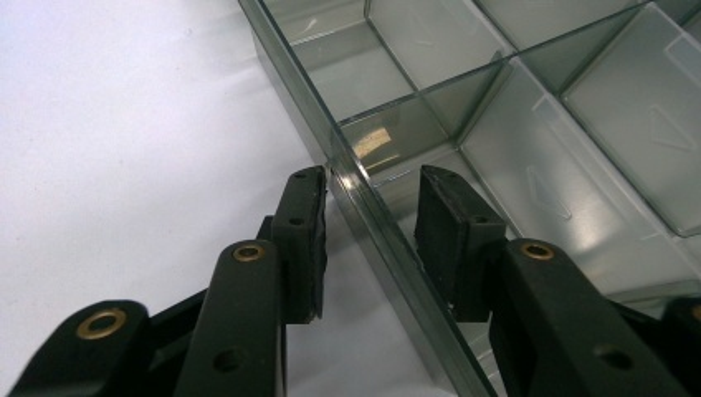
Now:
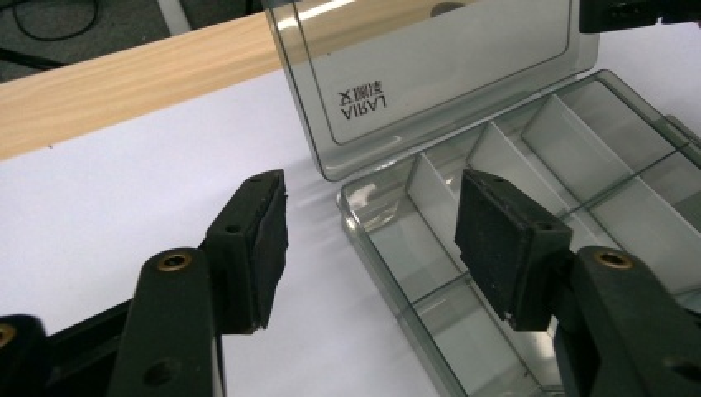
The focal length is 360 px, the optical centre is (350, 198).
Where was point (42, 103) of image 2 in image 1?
out of view
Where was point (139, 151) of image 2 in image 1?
out of view
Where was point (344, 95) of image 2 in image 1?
out of view
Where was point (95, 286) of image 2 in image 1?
out of view
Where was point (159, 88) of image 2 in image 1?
out of view
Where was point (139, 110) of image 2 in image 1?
out of view
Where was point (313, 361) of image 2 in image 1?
[185, 255]
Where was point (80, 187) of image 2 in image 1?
out of view
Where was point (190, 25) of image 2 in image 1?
out of view
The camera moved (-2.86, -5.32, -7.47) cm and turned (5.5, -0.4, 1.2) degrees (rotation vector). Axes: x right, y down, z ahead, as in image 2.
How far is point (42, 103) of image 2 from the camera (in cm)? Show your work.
Same point in image 1: out of view, so can't triangulate
Estimated depth ≈ 26.8 cm
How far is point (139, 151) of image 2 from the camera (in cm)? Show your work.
Same point in image 1: out of view, so can't triangulate
Estimated depth ≈ 22.9 cm
